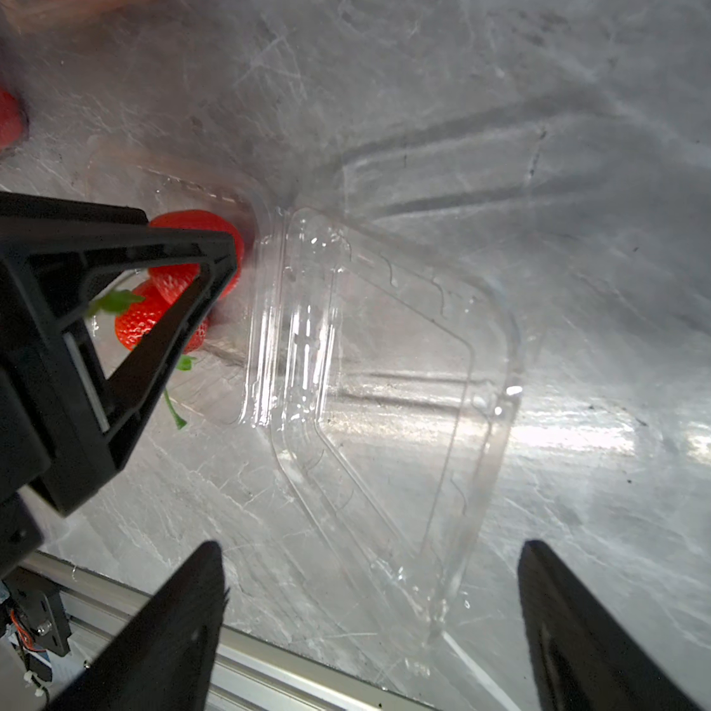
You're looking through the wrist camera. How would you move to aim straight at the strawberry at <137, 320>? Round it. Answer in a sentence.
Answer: For a straight-on approach to the strawberry at <137, 320>, shift the end effector 11 centimeters to the left and 0 centimeters up.
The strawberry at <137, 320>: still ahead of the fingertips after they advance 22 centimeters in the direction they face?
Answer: nope
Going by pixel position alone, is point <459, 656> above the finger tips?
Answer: Nope.
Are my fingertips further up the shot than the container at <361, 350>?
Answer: Nope.
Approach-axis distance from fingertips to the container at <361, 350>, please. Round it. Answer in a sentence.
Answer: The axial distance from the jaws to the container at <361, 350> is 10 centimeters.
